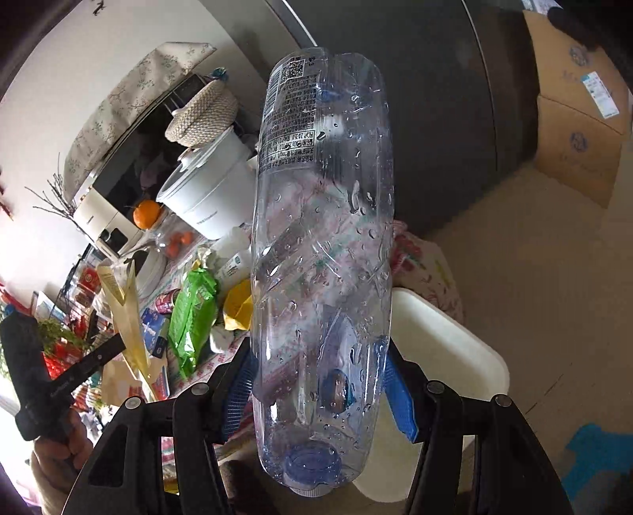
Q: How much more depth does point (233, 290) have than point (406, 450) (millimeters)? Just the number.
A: 98
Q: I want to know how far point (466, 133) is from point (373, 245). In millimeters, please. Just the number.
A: 594
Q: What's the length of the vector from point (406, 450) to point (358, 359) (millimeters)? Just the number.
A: 293
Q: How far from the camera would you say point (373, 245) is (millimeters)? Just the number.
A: 88
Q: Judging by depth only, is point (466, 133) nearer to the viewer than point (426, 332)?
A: No
